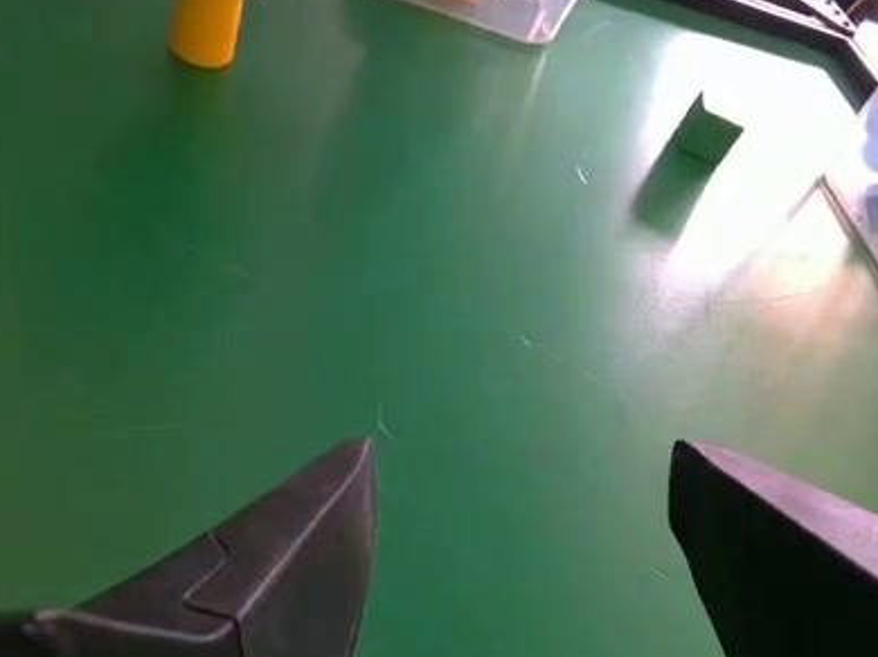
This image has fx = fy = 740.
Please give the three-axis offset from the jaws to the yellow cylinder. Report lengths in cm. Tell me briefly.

Approximately 12.9 centimeters left, 8.3 centimeters up and 27.1 centimeters forward.

